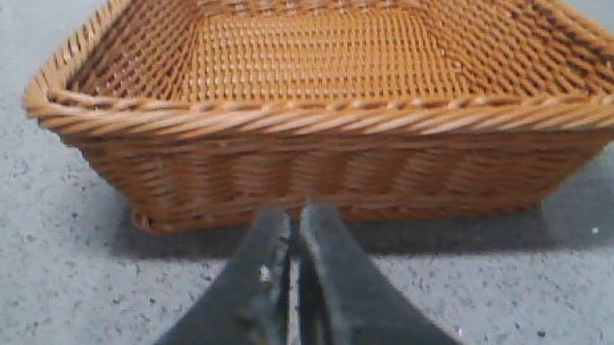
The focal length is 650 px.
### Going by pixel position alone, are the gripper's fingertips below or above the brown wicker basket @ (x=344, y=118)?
Below

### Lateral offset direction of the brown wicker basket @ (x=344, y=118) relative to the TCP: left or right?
Right

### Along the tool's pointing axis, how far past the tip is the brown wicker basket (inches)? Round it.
Around 4 in

